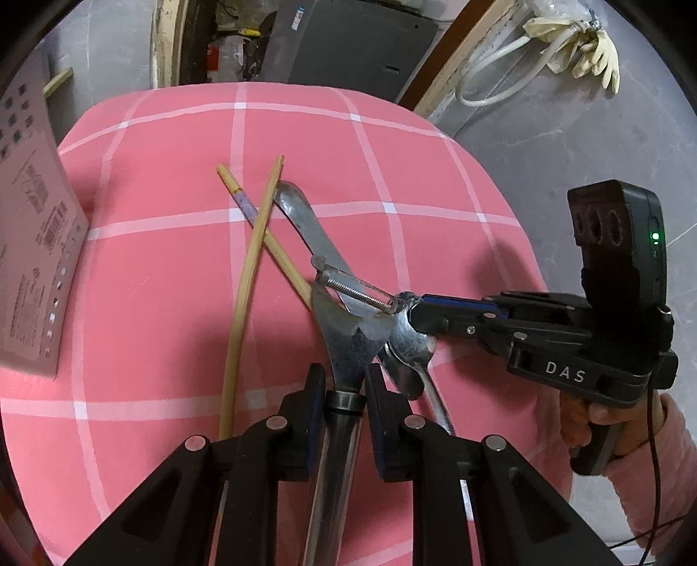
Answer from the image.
Input: Measure the spot at pixel (453, 318) to the spot at pixel (323, 194), straight line.
A) 7.1 centimetres
B) 11.2 centimetres
Output: B
Input: Can you tell how far the spot at pixel (453, 318) is from the camera?
A) 13.9 centimetres
B) 6.3 centimetres
C) 30.5 centimetres
Output: A
Input: Give the depth of the spot at pixel (270, 331) relative to the camera.
A) 21.6 centimetres
B) 13.3 centimetres
Output: B
